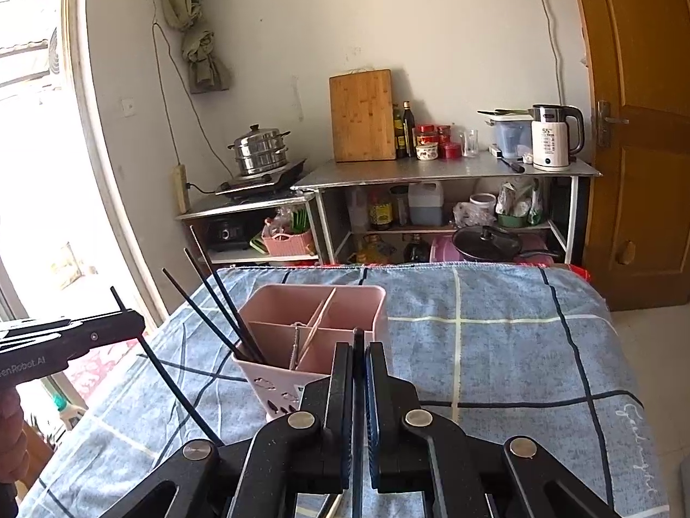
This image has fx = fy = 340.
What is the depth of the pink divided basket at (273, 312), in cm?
34.7
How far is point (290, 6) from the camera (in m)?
1.300
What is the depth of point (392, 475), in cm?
6.6
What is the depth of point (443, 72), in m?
1.327
